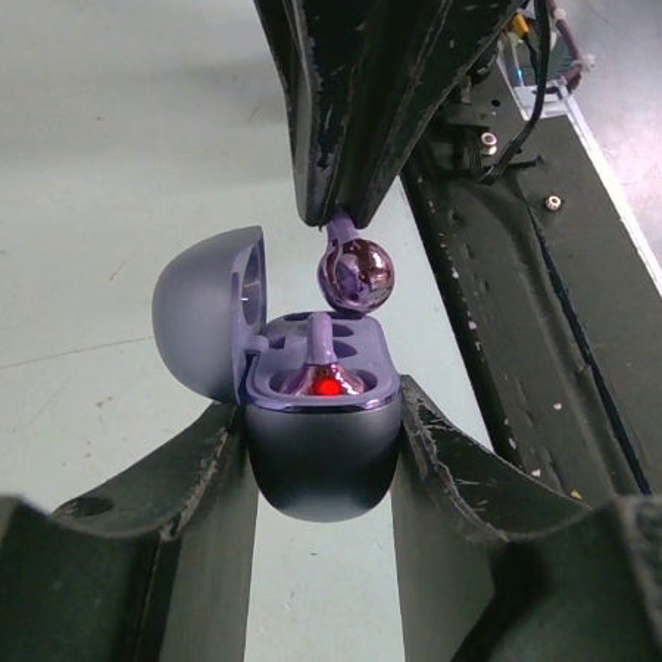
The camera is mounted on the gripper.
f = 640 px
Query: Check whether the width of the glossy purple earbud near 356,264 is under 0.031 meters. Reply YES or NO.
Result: YES
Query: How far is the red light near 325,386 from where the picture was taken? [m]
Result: 0.105 meters
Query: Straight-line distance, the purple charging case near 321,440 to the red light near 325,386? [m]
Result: 0.009 meters
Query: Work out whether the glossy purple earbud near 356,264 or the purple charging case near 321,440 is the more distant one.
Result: the glossy purple earbud
